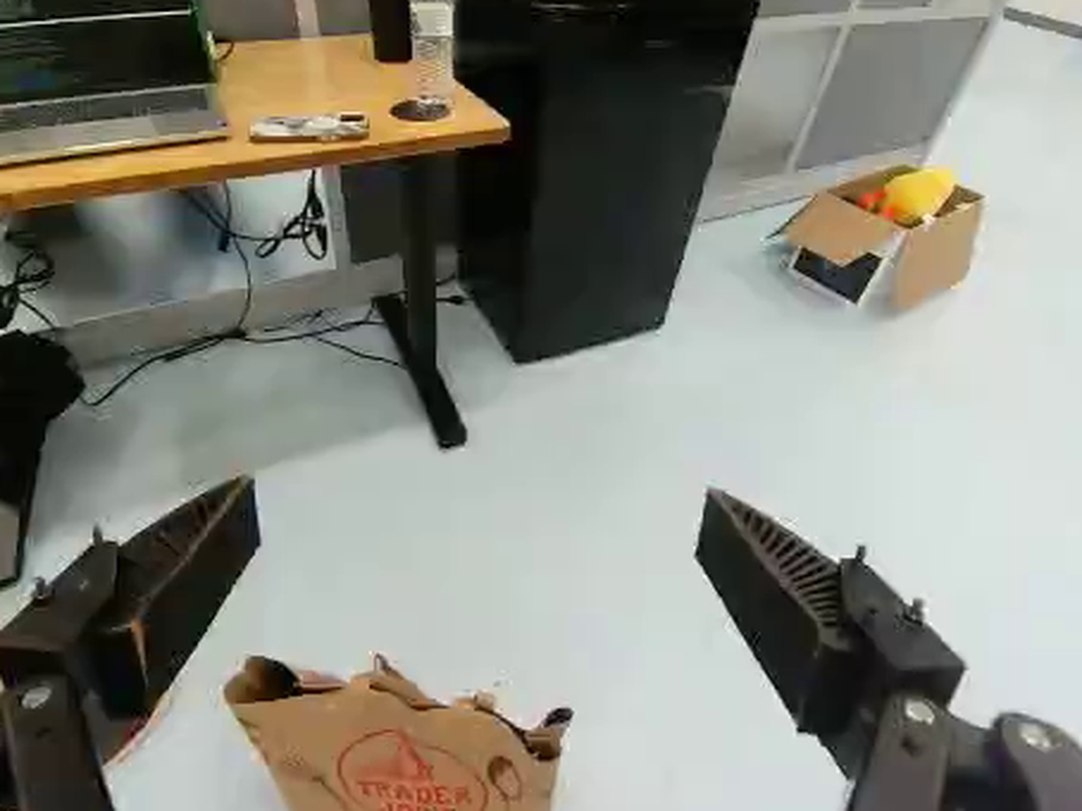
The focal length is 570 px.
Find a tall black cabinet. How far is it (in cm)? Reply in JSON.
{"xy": [597, 156], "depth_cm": 116.2}
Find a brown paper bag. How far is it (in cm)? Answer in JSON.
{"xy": [411, 788], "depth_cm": 64.1}
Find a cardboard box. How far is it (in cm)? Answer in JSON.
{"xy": [933, 258], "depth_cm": 164.1}
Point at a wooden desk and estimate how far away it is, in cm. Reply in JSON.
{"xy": [327, 72], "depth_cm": 92.3}
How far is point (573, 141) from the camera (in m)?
1.121
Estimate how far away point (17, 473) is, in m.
1.135
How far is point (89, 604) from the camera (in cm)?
11.8
